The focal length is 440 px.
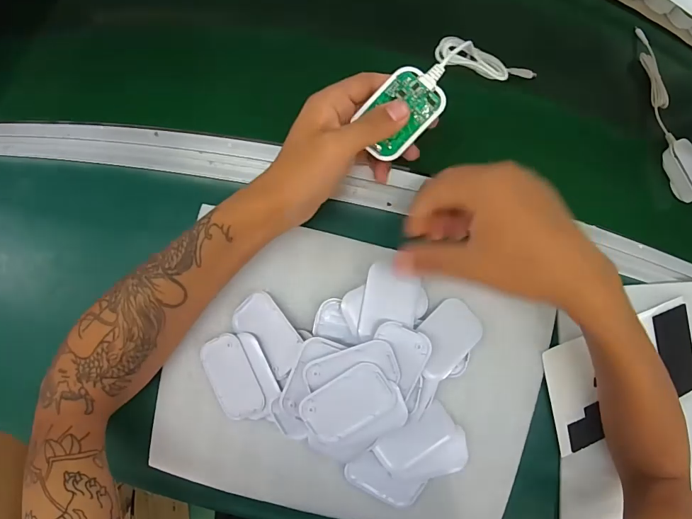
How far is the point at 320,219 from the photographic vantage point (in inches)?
15.37

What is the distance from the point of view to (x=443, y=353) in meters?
0.355

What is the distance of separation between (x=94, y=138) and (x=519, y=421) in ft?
1.660

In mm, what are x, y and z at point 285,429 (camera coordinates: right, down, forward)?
(-51, 137, 333)

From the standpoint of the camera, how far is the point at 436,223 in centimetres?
32.8

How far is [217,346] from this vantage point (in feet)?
1.151

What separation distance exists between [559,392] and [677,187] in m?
0.292

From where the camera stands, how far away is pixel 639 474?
0.915ft

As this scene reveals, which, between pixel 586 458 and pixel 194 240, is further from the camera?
pixel 586 458

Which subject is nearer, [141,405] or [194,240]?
[194,240]

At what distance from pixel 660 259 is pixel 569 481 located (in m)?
0.260

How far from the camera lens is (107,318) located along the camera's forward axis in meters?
0.294

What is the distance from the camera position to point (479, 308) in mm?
363

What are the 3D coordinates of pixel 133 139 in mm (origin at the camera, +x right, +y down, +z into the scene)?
(-212, -124, 388)

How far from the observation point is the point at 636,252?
1.270ft

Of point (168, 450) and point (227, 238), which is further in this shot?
point (168, 450)

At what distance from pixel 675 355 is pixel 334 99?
428 mm

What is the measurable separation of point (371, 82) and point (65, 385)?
335mm

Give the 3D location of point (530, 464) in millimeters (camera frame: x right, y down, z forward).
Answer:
(172, 190, 349)

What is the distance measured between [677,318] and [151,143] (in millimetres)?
576

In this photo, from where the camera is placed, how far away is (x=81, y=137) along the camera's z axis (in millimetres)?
392
